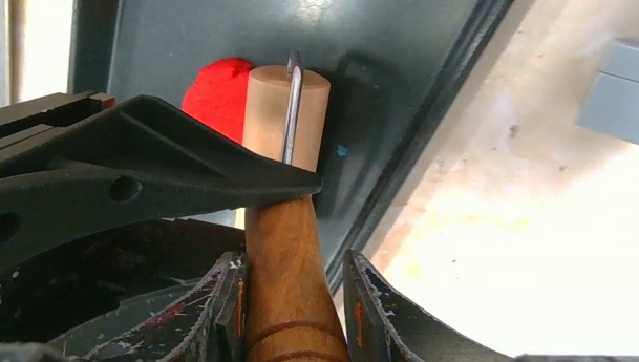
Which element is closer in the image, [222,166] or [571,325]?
[222,166]

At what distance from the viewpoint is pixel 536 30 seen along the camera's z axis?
187 mm

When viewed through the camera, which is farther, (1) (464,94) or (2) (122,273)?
(1) (464,94)

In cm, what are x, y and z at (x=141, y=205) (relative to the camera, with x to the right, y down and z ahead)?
(-5.3, 0.7, 13.4)

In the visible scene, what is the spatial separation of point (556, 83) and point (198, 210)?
152 millimetres

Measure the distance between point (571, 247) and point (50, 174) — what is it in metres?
0.206

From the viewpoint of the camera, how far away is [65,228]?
0.116 meters

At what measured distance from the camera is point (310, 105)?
19.7cm

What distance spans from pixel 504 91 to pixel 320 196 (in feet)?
0.379

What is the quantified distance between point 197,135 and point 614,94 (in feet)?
0.488

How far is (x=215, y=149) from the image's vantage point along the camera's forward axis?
7.01 inches

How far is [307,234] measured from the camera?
0.156 meters

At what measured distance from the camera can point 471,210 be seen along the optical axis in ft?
0.733

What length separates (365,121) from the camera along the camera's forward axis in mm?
239

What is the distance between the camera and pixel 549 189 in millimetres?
202

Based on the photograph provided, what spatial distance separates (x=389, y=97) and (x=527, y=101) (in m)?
0.063

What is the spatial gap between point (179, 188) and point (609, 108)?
0.476 feet

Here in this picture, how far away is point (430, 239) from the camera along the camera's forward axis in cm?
24.0

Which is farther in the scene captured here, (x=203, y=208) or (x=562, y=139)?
(x=562, y=139)

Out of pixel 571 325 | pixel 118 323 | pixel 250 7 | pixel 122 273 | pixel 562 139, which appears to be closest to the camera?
pixel 118 323

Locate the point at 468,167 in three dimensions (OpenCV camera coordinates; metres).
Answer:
(0.071, -0.006, 0.218)

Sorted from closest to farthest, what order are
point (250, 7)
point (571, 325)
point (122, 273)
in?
point (122, 273) → point (571, 325) → point (250, 7)

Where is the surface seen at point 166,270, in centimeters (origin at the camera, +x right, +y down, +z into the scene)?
(-5.7, 3.3, 16.7)
